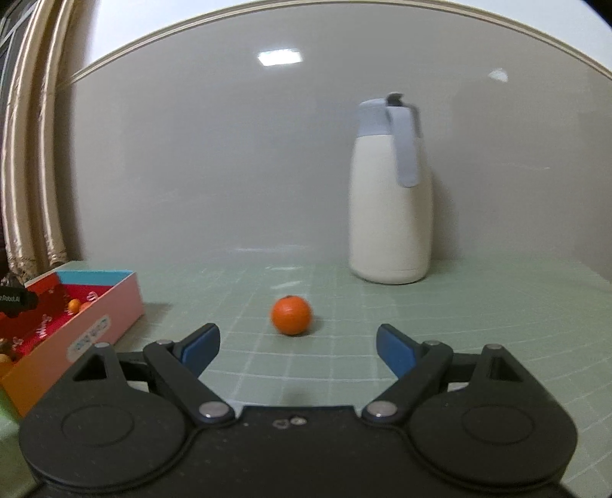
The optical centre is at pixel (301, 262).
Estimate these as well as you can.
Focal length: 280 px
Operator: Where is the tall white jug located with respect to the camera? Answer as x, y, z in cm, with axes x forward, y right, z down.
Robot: (35.1, 12.1, -6.5)
